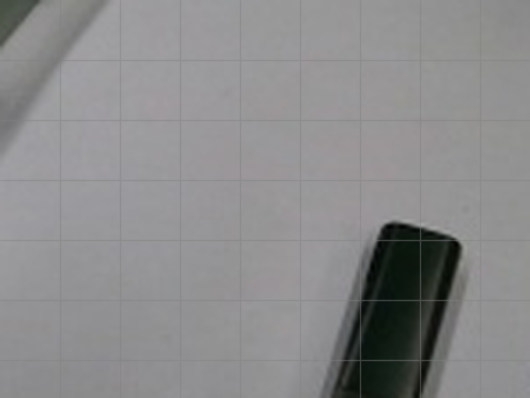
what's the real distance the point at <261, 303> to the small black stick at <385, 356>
31 mm
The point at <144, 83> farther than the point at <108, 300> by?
49 mm
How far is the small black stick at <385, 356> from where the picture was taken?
166 mm
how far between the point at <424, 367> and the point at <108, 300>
71 mm
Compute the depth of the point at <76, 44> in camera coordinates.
237 mm
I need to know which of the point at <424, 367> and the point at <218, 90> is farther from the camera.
the point at <218, 90>
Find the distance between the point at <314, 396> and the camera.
167 mm
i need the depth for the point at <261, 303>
181 mm
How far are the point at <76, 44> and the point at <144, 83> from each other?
28 mm
